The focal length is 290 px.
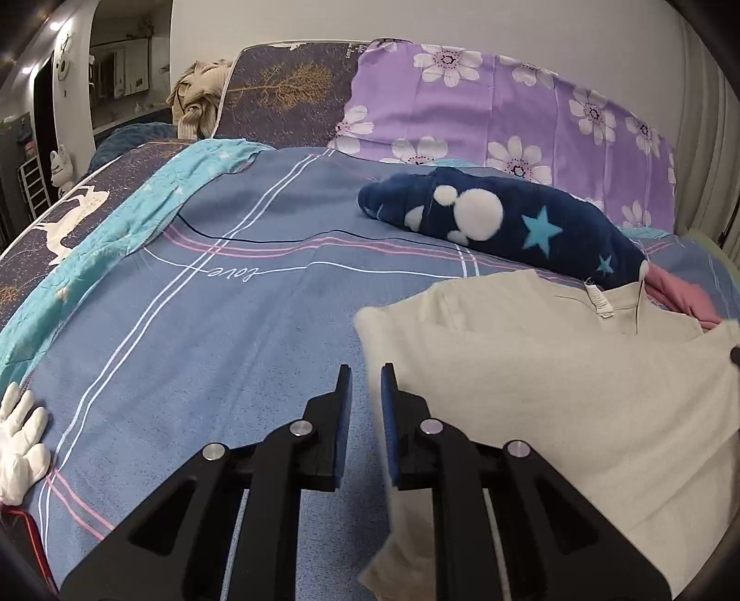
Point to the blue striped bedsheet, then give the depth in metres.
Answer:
[222, 324], 0.225 metres

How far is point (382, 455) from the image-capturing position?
0.13 metres

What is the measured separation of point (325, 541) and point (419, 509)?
0.156ft

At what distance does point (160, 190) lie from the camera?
0.37m

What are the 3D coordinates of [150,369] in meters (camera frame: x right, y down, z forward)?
(-0.179, 0.057, 0.181)

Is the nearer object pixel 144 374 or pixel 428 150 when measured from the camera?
pixel 144 374

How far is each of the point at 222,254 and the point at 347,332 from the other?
0.726 ft

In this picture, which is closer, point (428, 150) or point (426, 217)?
point (426, 217)

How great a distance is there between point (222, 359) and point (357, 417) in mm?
115

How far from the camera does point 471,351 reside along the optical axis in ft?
0.58

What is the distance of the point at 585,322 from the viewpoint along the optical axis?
205mm

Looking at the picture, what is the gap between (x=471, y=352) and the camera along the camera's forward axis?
0.18 metres

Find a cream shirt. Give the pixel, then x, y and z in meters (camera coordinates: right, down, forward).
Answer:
(555, 384), at (0.129, 0.057, 0.157)

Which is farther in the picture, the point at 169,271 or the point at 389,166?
the point at 389,166

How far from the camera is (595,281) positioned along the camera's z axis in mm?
255

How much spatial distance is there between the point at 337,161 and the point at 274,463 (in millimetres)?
631

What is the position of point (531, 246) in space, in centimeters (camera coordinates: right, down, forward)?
(19.3, -6.4, 28.9)

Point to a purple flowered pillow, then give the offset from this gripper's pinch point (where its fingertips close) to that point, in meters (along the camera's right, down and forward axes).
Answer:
[486, 116], offset (0.394, -0.639, 0.598)

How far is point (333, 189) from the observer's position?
0.48 meters

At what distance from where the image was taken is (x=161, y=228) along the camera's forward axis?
1.039 ft
